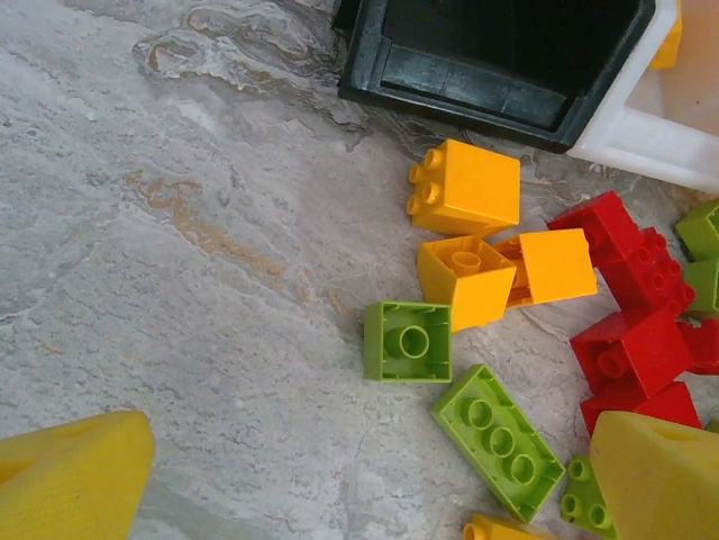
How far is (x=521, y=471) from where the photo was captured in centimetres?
19.8

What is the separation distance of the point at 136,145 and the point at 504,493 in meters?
0.216

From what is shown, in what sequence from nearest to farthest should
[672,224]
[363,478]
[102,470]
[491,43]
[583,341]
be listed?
[102,470]
[363,478]
[583,341]
[491,43]
[672,224]

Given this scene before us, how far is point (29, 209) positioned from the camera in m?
0.160

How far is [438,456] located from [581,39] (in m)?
0.204

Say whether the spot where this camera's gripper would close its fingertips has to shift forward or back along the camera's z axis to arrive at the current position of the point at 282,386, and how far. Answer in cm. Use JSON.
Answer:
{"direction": "forward", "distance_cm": 8.5}

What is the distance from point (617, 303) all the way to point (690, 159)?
0.283 feet

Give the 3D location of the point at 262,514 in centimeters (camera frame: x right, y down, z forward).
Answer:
(-3.9, 9.3, 16.6)

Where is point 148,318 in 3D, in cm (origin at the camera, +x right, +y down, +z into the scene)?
(-8.2, 1.8, 16.6)

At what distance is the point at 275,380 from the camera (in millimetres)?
178

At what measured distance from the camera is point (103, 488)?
0.078 metres

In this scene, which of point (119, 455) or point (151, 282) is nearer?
point (119, 455)

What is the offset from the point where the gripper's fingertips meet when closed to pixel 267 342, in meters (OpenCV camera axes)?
(-0.041, -0.006, 0.087)

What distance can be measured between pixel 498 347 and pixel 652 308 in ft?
0.277

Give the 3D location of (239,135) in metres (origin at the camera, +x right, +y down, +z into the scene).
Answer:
(-0.055, -0.059, 0.192)

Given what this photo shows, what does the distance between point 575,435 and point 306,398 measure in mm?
141

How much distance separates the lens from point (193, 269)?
0.175 metres

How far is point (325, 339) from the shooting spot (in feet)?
0.616

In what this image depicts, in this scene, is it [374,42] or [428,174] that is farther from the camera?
[428,174]

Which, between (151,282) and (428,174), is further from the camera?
(428,174)

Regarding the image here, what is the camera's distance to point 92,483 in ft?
0.245

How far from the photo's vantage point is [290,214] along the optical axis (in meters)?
0.193

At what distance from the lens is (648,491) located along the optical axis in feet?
0.247

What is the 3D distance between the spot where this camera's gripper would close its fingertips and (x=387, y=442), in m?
0.103

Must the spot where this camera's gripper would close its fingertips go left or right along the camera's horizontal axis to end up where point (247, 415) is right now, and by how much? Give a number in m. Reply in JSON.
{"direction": "left", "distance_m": 0.047}

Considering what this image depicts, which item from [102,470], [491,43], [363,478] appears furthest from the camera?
[491,43]
